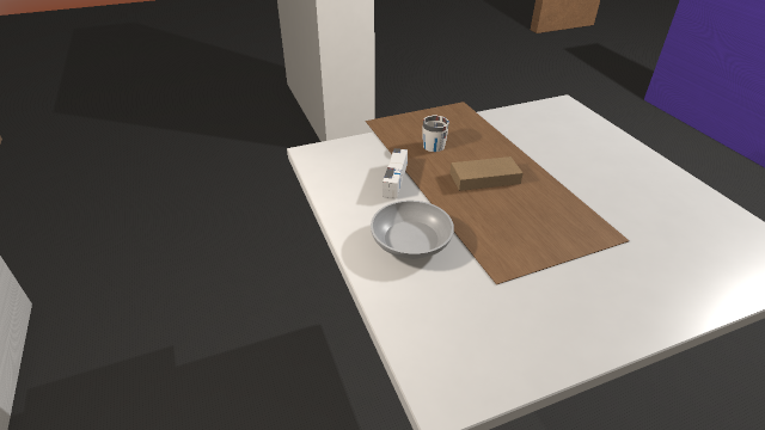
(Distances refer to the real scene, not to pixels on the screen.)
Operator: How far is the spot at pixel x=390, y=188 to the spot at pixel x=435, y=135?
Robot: 19.3 cm
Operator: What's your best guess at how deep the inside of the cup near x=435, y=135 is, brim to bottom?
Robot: 5.9 cm
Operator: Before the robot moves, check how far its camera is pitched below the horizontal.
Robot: 39°
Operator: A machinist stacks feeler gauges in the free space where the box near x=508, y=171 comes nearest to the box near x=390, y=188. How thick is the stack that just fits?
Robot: 9.2 cm
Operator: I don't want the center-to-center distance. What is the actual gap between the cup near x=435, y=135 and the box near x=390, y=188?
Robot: 7.0 cm
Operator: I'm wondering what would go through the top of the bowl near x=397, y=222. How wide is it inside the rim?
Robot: 13.4 cm
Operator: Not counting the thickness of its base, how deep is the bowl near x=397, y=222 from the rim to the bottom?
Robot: 2.9 cm
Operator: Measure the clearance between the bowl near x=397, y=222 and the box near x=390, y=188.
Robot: 5.3 cm
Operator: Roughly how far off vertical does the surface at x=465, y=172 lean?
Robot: 89°
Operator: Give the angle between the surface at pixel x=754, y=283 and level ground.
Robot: 0°
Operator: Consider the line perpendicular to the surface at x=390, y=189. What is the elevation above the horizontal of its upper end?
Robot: 1°
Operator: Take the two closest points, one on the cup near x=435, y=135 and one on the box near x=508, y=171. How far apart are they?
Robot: 8.4 cm
